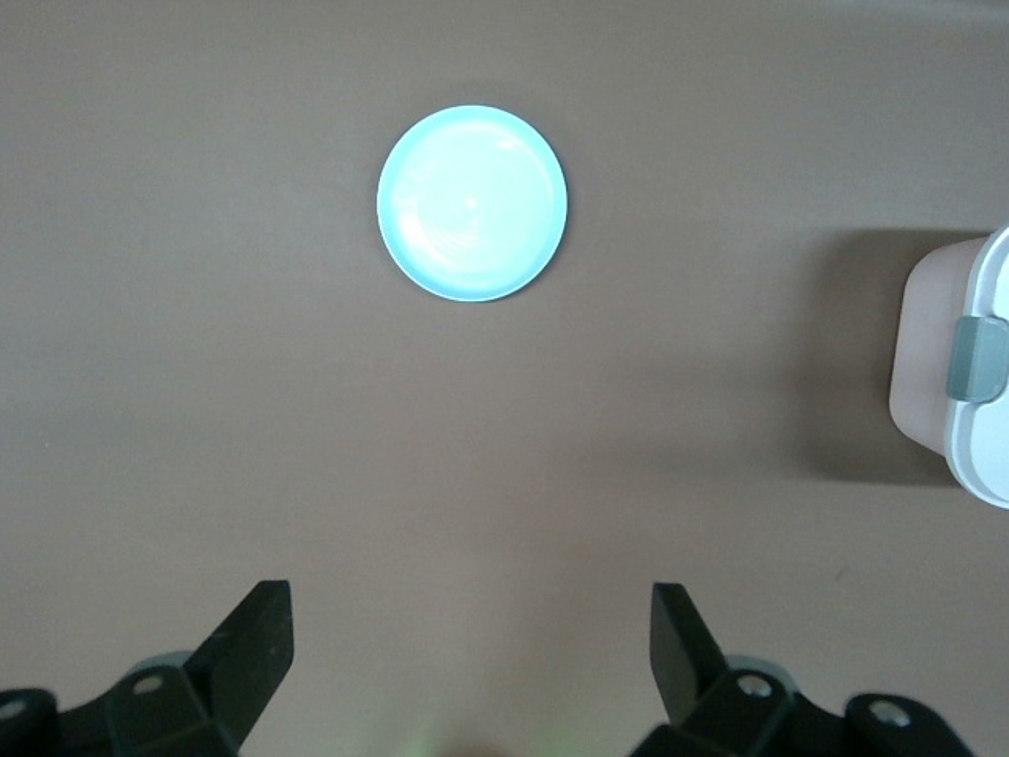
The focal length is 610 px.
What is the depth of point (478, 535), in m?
0.665
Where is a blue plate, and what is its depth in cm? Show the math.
Location: (470, 185)
Opposite edges: (472, 106), (472, 300)
Size in the image = 300 - 106 = 194 px
True size: about 18.5 cm
Distance = focal length * true size / size in the image = 610 * 18.5 / 194 = 58.2 cm
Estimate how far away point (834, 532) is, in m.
0.645
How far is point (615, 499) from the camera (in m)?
0.652
